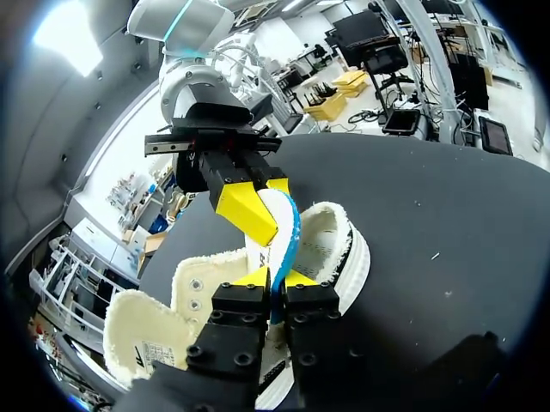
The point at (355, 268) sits 12.3 cm from the camera.
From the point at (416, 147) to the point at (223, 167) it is 21.9 cm.
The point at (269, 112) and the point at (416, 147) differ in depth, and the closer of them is the point at (416, 147).
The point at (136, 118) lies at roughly 325.5 cm from the camera.
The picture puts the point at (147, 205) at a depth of 364.8 cm.
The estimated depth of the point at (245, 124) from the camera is 15.8 cm.
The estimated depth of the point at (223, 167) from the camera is 11.8 cm.
